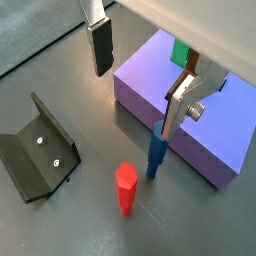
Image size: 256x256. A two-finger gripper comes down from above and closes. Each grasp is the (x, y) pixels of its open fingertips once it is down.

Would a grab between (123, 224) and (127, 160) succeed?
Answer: Yes

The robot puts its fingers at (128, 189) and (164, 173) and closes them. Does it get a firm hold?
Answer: No

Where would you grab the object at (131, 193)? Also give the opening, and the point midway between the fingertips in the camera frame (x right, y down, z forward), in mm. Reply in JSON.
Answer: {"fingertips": [[107, 188], [145, 190]], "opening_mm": 44, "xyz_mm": [2, 53, 179]}

